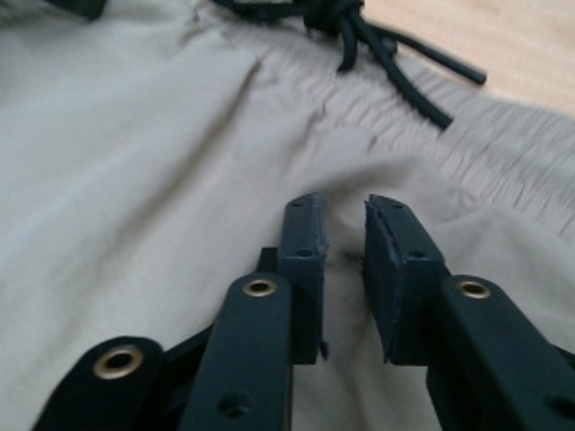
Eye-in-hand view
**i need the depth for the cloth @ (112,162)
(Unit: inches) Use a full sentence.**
In this image, the depth of the cloth @ (112,162) is roughly 5.9 in.

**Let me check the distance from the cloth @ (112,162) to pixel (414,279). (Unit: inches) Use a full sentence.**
The distance separating the cloth @ (112,162) and pixel (414,279) is roughly 4.8 in.

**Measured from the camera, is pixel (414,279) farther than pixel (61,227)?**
no

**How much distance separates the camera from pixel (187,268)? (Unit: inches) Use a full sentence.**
In this image, the depth of pixel (187,268) is roughly 4.6 in.

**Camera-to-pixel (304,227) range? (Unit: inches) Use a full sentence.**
In camera coordinates, pixel (304,227) has a depth of 3.5 in.

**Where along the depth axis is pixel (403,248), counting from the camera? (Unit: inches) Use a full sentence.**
Measured from the camera, pixel (403,248) is 3.0 in away.

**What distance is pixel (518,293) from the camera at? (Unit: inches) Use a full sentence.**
Judging by eye, pixel (518,293) is 4.1 in from the camera.

